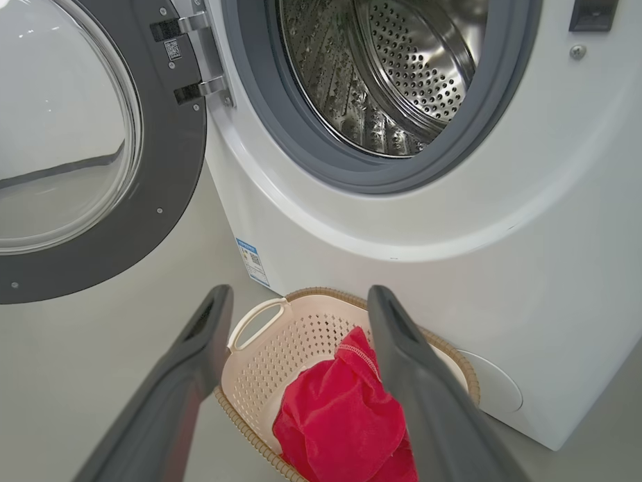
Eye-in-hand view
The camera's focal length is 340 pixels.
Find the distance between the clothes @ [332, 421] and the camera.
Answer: 37 cm
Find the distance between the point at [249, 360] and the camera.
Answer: 49 cm
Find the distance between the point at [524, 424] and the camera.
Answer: 42 cm
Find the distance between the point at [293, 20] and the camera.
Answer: 46 cm
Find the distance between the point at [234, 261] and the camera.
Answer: 85 cm
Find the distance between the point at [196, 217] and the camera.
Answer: 105 cm
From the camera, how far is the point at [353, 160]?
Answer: 45 cm
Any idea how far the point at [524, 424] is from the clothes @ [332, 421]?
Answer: 23 cm
